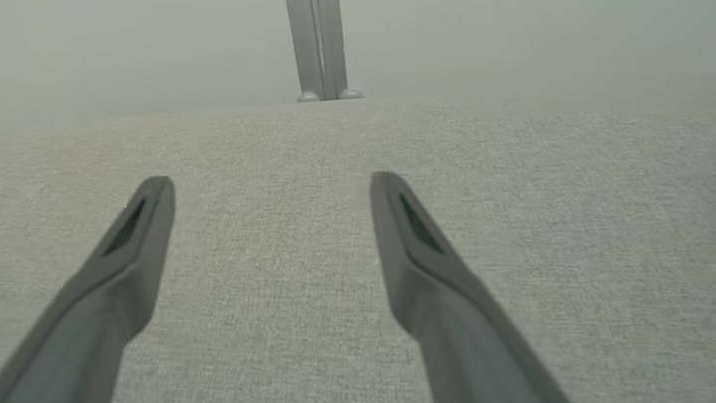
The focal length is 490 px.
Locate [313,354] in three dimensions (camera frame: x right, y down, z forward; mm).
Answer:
(-22, 72, 242)

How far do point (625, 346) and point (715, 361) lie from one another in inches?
1.27

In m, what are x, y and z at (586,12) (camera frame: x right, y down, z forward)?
(0.294, -0.248, 0.686)

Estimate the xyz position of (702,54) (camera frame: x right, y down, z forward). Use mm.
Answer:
(445, -195, 716)

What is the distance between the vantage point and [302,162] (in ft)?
1.208

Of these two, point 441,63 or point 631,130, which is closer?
point 631,130

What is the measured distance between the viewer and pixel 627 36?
0.705 meters

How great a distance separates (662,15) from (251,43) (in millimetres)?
546

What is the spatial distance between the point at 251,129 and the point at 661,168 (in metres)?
0.291

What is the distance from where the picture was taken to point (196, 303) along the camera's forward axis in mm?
265

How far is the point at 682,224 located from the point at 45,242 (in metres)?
0.385

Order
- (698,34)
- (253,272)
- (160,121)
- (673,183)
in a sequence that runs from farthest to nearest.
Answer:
(698,34)
(160,121)
(673,183)
(253,272)

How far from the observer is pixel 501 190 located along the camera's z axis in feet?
1.077

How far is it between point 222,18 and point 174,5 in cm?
8.0

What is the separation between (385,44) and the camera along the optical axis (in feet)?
2.379

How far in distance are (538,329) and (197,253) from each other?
18.4 cm

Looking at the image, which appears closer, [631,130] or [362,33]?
[631,130]

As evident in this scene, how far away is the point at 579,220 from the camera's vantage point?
0.304m

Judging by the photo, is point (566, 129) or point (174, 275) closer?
point (174, 275)

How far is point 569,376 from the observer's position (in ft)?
0.765

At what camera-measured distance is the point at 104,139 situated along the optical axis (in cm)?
43.7

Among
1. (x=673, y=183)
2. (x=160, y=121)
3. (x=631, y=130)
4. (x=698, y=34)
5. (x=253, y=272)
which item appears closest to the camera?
(x=253, y=272)

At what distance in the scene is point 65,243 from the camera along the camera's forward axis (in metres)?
0.310
